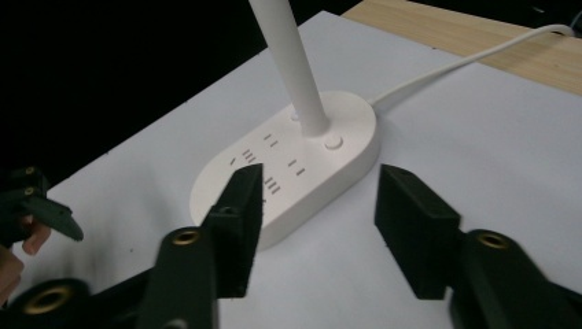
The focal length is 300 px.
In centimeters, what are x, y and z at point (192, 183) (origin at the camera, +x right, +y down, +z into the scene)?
(-10.5, 2.0, 32.0)

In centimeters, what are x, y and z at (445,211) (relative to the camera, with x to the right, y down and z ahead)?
(3.7, 1.1, 7.1)

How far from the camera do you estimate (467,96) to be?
26.8 centimetres

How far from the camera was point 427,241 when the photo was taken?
7.1 cm

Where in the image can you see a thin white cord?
(455,65)

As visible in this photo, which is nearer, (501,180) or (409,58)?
(501,180)

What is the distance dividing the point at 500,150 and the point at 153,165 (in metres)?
0.35

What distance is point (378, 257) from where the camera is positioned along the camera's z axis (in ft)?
0.68

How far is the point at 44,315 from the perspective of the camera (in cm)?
5.1

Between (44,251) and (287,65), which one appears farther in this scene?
(44,251)

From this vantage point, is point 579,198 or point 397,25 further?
point 397,25

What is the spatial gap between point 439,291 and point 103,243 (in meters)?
0.33

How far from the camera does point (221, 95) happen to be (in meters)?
0.41

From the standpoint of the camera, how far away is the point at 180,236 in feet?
0.23

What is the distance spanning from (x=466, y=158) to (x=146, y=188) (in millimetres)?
322

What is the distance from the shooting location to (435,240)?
0.07m

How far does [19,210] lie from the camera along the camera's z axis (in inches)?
8.63

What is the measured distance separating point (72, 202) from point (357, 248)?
1.179 ft
